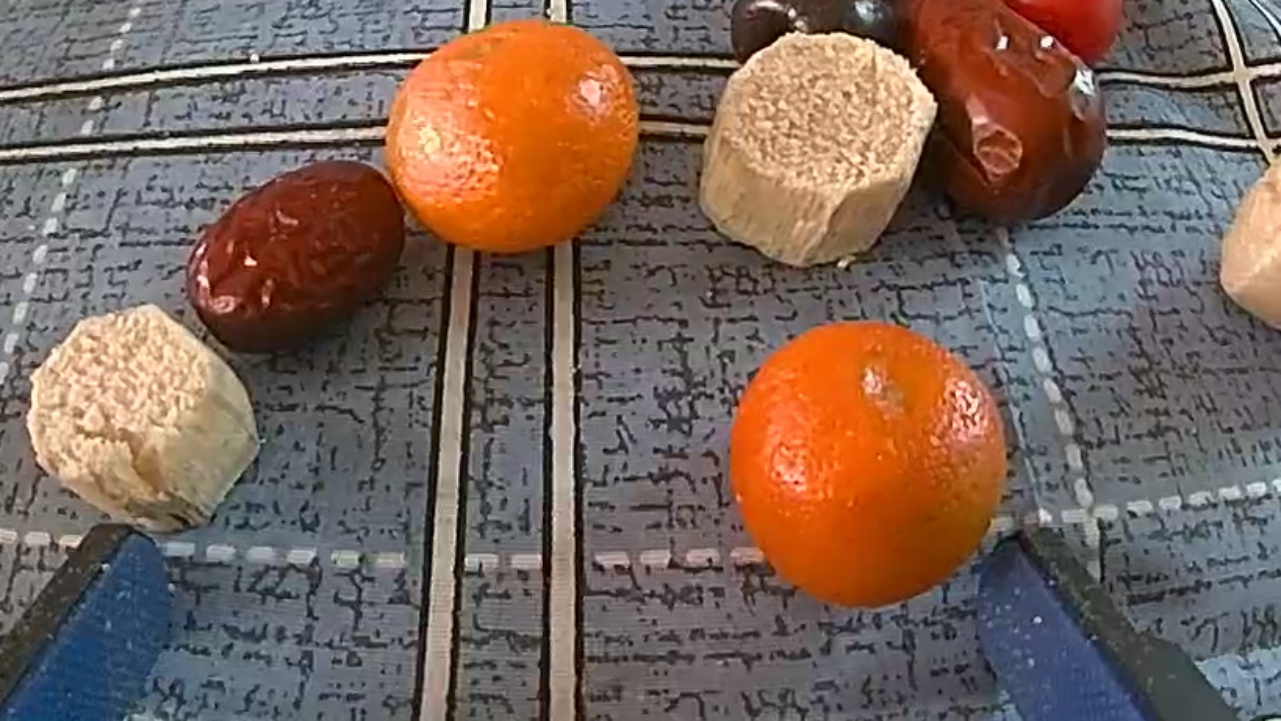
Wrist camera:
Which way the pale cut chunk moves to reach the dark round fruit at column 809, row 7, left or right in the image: right.
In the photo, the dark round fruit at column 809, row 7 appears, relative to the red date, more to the right.
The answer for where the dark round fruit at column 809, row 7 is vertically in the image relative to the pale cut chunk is up.
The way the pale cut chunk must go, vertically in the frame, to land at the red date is up.
